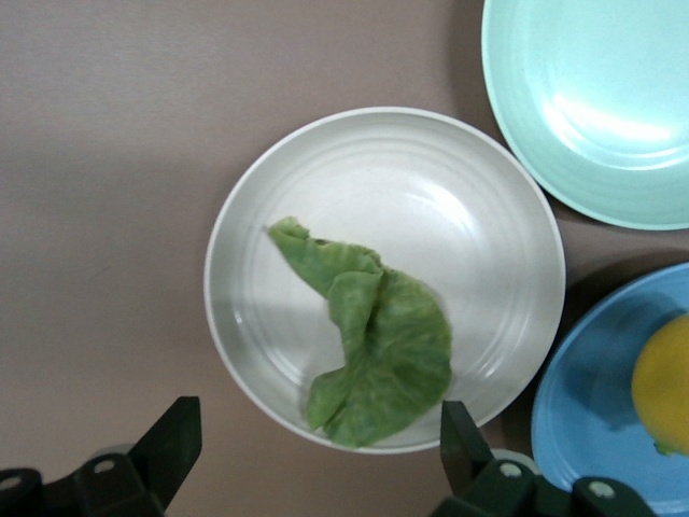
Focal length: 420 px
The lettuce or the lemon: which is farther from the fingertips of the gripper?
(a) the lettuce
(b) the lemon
b

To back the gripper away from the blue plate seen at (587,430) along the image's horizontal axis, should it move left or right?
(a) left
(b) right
a

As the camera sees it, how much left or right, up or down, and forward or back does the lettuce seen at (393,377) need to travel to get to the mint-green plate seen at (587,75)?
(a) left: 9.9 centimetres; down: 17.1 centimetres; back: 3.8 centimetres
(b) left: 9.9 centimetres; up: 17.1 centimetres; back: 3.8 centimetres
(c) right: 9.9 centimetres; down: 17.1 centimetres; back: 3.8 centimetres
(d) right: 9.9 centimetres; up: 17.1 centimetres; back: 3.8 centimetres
d

